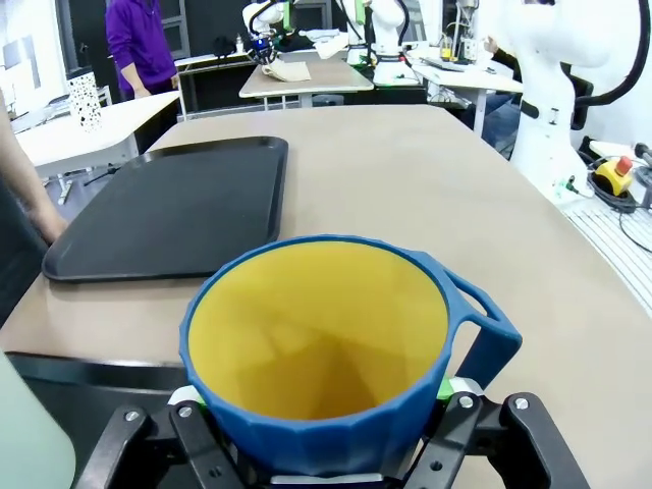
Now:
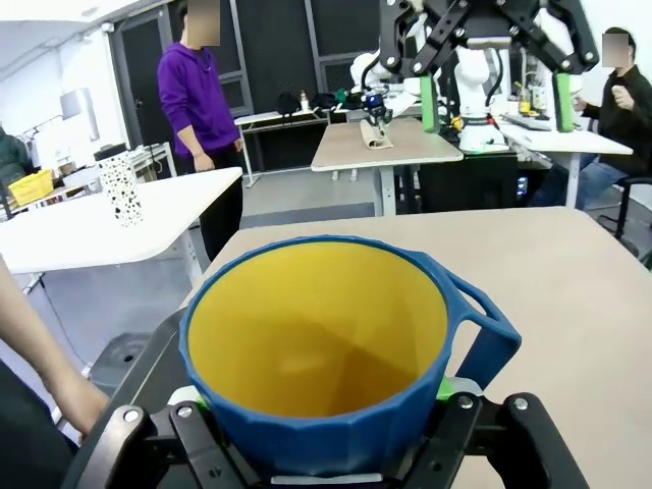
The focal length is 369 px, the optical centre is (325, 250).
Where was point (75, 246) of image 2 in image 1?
[45, 151]
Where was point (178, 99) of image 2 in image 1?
[123, 39]
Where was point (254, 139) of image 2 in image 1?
[189, 80]
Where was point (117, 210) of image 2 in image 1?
[82, 118]
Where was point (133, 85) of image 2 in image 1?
[75, 30]
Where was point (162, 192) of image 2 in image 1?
[113, 111]
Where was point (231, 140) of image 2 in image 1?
[169, 75]
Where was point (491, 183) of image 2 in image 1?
hidden
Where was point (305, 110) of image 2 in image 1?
[239, 52]
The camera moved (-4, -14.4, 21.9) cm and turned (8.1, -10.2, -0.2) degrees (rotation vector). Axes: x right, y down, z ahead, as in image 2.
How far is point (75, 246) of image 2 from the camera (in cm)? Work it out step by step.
Same point in image 1: (45, 151)
Lens distortion: too large to triangulate
Estimated depth ~ 72.2 cm
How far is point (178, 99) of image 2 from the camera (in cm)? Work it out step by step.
Same point in image 1: (123, 39)
Lens distortion: too large to triangulate
Estimated depth ~ 165.5 cm
